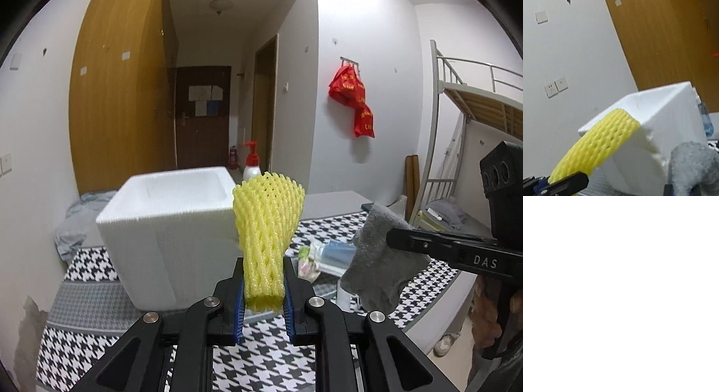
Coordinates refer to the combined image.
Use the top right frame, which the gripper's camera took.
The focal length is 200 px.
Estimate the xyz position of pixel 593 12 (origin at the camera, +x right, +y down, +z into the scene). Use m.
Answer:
(-0.280, -0.743, 1.606)

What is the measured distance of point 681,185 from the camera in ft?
0.302

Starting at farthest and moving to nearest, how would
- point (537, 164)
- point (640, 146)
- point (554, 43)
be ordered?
point (554, 43)
point (537, 164)
point (640, 146)

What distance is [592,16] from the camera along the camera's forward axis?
5.236 ft

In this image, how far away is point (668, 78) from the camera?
1.618m

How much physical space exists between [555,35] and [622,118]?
1.339 m

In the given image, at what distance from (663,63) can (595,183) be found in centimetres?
129.0

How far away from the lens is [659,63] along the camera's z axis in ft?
5.308

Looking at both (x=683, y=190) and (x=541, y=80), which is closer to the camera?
(x=683, y=190)

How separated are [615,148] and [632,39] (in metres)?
1.609

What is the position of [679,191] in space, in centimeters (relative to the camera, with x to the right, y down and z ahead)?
(2.9, 4.8, 9.1)

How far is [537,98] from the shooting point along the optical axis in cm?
120.9

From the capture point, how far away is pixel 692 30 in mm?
1569

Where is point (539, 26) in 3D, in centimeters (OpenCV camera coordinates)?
(-60.8, -52.3, 125.9)

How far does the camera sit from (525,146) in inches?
43.05

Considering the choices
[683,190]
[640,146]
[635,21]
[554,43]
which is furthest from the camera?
[635,21]

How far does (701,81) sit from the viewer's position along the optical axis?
1.560 metres

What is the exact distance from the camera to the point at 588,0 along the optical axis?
61.97 inches

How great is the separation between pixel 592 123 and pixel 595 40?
1.324 meters

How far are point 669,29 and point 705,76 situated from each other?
55.0 centimetres

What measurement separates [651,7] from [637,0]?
157 mm

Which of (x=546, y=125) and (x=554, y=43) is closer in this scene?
(x=546, y=125)

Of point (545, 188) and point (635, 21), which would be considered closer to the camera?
point (545, 188)
